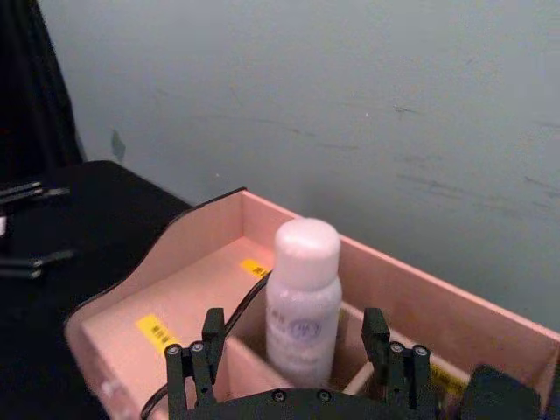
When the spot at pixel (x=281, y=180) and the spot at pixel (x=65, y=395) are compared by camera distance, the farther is the spot at pixel (x=281, y=180).
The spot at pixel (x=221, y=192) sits 540 mm from the camera.
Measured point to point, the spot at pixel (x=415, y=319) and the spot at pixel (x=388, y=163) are 148 mm apart.
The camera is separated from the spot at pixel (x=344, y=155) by 361 mm.
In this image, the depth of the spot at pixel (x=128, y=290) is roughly 288 mm.
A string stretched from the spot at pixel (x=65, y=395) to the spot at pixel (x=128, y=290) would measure 114 mm.
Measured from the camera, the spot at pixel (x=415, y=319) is 253 mm away.
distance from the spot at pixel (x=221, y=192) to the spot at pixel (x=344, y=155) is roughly 240 mm
